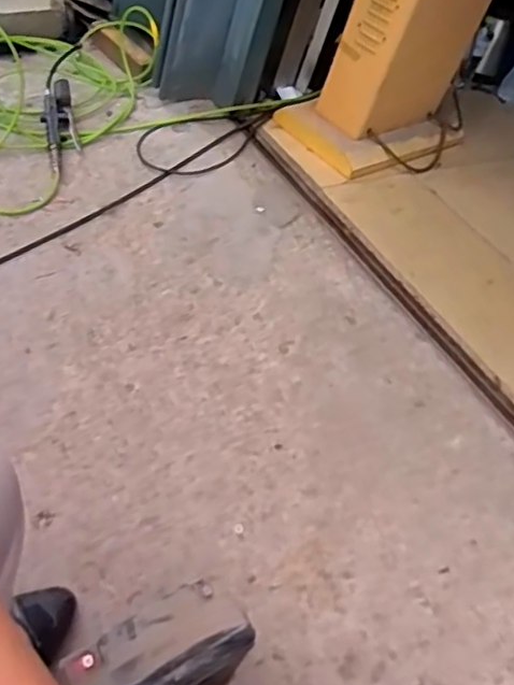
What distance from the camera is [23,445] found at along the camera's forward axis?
958 millimetres

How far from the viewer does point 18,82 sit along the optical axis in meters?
1.525

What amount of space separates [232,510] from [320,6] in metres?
1.199

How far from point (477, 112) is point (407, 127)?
42.2 cm

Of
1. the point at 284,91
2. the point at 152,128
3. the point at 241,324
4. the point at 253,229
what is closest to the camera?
the point at 241,324

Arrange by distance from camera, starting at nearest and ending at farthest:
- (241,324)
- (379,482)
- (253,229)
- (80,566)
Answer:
(80,566) → (379,482) → (241,324) → (253,229)

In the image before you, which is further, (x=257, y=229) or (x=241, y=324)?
(x=257, y=229)

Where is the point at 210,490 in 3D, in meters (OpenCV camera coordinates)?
(-0.071, 0.201, 0.986)

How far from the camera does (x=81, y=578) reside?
87.0 cm

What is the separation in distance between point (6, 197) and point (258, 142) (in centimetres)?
59.1

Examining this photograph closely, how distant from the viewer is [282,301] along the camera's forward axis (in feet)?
3.978

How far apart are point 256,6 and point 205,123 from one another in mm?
291

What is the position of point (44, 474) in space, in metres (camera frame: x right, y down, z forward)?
(-0.298, 0.178, 0.937)

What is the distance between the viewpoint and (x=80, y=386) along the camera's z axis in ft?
3.401

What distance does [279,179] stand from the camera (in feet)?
4.669

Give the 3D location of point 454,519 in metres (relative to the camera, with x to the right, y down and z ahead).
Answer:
(0.270, 0.234, 1.023)

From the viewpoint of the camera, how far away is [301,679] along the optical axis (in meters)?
0.876

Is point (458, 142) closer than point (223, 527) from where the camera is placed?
No

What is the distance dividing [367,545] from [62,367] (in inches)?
20.21

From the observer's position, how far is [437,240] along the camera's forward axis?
4.563 ft

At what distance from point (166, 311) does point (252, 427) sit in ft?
0.841

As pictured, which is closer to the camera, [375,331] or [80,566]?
[80,566]

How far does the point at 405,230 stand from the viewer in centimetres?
138.7
